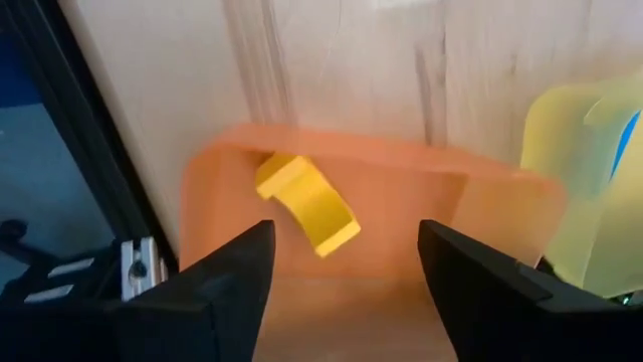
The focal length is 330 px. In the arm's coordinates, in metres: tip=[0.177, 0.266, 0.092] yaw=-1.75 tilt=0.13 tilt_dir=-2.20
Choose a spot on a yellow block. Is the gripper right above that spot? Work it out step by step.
Yellow block: at (305, 204)
Going straight down, the gripper lands at: (322, 154)
Error right in the picture ≈ -0.010 m
Error up in the picture ≈ -0.027 m
Picture right, in the arm's axes = (cos(yaw), sin(yaw)) = (cos(-1.75), sin(-1.75)) = (-0.178, -0.984)
Picture up, in the arm's axes = (-sin(yaw), cos(yaw)) = (0.984, -0.178)
Move = error right × picture right + error up × picture up = -0.010 × (-0.178, -0.984) + (-0.027) × (0.984, -0.178) = (-0.025, 0.015) m
New position = tip + move = (0.177, 0.266) + (-0.025, 0.015) = (0.152, 0.281) m
Length of the move = √((-0.025)² + 0.015²) = 0.029 m
Lined up (within 0.02 m)? 0.029 ≥ 0.02, so no
